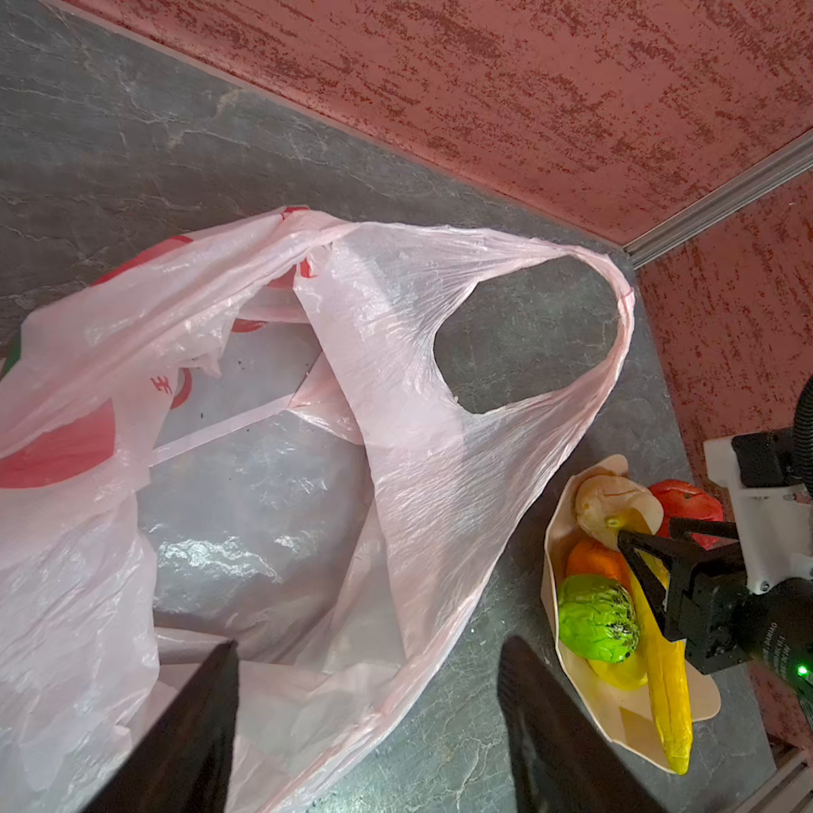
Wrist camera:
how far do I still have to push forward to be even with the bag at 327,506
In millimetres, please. 228 mm
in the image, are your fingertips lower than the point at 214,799 No
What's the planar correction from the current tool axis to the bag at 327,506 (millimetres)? Left 30 mm, down 142 mm
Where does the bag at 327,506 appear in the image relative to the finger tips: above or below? Above
